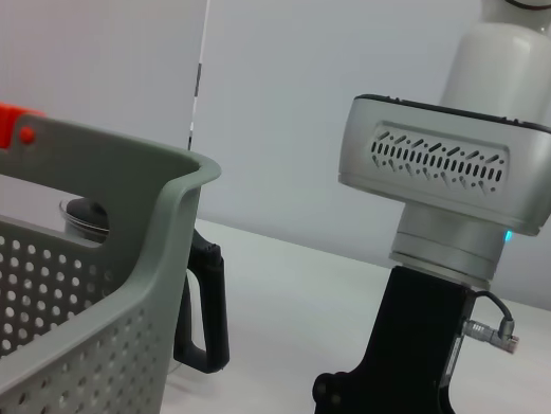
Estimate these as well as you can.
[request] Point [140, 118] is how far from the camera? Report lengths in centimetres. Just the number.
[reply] 73.0
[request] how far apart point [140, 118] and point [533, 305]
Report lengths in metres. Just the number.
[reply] 0.524
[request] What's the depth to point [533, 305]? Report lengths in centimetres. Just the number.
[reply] 79.5
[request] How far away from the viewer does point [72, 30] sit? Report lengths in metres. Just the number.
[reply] 0.581
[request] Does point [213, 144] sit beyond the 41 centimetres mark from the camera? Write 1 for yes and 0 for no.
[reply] 1
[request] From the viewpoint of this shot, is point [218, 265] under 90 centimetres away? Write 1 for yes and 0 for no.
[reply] 1
